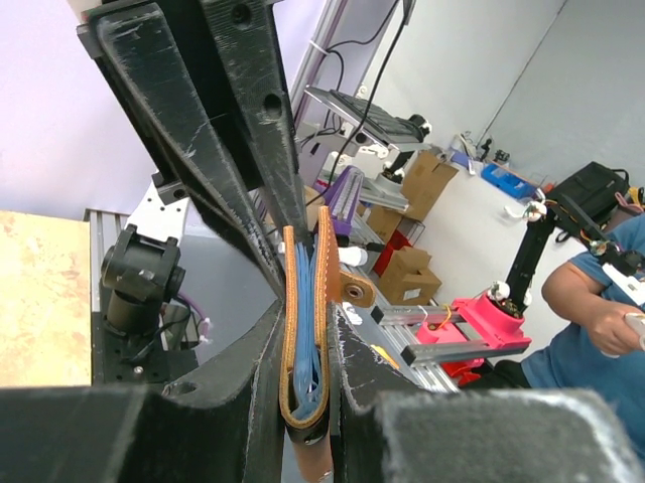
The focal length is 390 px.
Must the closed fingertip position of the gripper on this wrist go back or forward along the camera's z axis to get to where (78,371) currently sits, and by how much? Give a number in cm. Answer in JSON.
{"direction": "forward", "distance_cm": 30.0}

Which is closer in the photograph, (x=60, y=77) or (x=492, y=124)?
(x=60, y=77)

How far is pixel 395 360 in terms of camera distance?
71.9 cm

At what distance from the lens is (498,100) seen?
286.8 centimetres

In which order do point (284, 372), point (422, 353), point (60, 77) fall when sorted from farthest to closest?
point (422, 353), point (60, 77), point (284, 372)

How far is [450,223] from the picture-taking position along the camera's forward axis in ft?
9.465

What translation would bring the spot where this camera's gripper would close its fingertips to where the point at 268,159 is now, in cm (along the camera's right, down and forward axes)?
(-1.6, -5.8, 0.8)

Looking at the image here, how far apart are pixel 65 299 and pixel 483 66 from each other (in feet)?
9.274

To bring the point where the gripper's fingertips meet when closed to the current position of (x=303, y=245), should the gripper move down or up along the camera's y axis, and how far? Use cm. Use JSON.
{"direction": "up", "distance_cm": 2.4}

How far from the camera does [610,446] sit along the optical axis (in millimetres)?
30

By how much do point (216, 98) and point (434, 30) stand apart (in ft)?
8.440

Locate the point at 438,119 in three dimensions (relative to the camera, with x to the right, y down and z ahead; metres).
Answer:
(0.768, -0.879, 2.738)

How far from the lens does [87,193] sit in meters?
0.693

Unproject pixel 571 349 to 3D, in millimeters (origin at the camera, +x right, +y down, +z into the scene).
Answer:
(555, 240, 888)

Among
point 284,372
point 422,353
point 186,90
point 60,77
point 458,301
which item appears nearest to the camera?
point 284,372

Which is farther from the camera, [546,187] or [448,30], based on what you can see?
[546,187]

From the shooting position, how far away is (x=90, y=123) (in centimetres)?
63.1

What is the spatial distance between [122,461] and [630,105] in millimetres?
2989

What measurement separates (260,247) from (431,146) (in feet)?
9.460

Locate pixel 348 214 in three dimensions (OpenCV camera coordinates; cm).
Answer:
(5.0, -7.8, 102.6)

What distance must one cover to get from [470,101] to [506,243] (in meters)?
1.042

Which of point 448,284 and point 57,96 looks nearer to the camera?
point 57,96

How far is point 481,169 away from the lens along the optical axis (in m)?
2.790

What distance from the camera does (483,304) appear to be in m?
0.921

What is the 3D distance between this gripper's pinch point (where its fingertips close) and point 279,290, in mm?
17

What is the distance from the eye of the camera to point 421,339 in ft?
2.689

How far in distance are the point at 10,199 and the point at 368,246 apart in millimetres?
813
